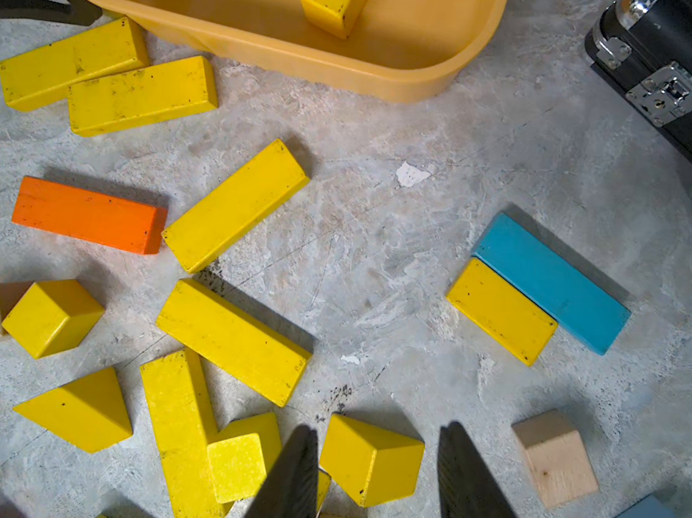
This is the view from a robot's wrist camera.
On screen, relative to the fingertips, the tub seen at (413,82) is higher.
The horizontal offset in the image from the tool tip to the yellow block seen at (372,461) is 0.3cm to the right.
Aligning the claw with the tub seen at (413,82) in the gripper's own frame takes 2.2cm to the right and 5.1cm up.
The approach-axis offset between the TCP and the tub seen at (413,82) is 14.2cm.
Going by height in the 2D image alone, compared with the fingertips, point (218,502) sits lower.
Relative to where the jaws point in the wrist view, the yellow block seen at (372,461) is 12.0cm down.
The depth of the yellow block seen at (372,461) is 21.8cm.
